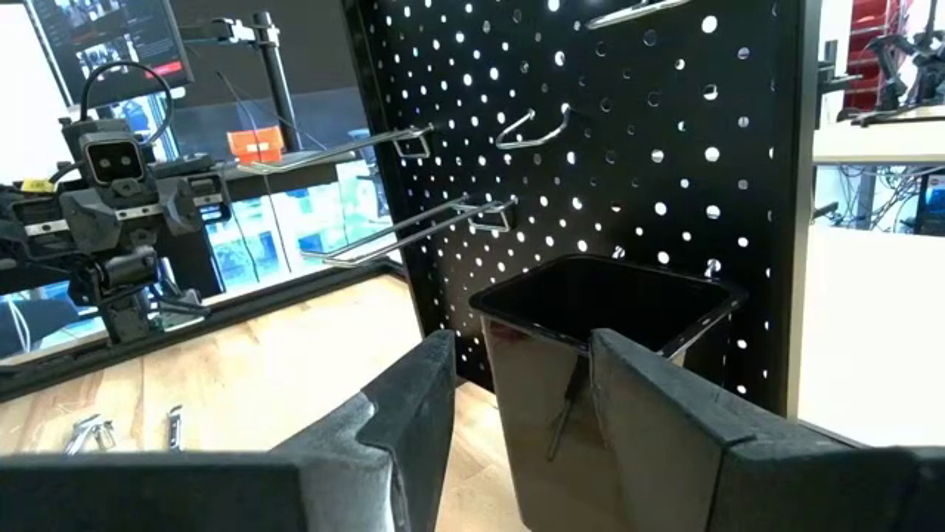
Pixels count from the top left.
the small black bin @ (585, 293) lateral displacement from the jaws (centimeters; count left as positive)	-4.6
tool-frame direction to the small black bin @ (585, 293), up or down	down
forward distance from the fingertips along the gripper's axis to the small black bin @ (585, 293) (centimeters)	14.3
